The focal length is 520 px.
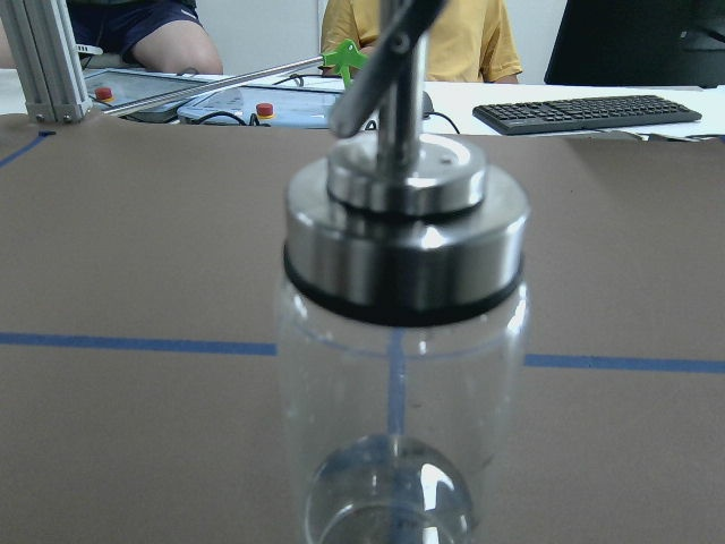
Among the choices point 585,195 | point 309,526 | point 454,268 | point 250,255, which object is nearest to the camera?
point 454,268

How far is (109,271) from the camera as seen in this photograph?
375 millimetres

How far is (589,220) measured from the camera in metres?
0.465

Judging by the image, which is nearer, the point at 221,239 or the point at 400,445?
the point at 400,445

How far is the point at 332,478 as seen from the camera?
0.457 feet

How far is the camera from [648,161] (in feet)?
1.933

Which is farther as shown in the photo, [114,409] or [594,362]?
[594,362]

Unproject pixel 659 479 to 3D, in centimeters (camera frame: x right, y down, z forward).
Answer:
(13.8, 9.8, 24.3)

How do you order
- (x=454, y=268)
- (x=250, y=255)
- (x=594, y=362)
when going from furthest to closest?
(x=250, y=255)
(x=594, y=362)
(x=454, y=268)

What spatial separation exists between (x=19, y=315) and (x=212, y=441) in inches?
6.77

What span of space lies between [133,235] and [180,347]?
0.496 ft

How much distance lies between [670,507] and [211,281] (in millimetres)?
295

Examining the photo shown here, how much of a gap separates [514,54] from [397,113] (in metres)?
1.631

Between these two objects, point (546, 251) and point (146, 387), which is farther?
point (546, 251)

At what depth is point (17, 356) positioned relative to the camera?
0.299 metres

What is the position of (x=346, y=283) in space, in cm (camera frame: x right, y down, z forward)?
(-0.3, 0.2, 9.5)

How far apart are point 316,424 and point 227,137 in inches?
21.22

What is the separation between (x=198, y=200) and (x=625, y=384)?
0.370m

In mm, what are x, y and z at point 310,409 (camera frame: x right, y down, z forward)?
(-13, 35, 132)

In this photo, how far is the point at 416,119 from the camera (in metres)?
0.100

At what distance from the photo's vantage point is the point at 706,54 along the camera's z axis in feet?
2.399

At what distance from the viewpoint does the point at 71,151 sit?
1.851 ft

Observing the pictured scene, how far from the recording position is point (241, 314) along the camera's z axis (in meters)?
0.339
